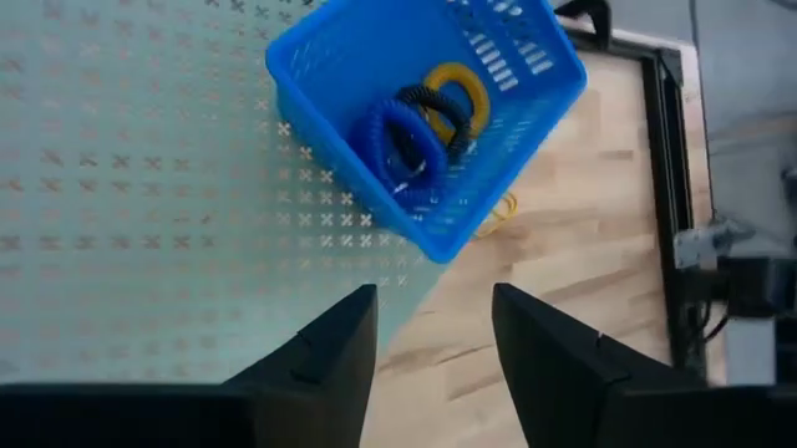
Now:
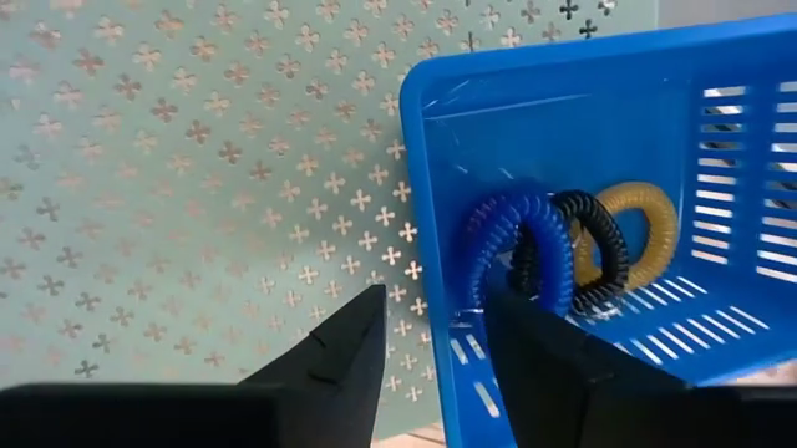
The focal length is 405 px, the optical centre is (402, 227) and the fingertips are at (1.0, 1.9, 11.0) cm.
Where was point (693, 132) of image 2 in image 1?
[450, 19]
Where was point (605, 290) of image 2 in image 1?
[464, 140]
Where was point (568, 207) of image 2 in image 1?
[410, 98]
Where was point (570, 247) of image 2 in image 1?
[424, 120]
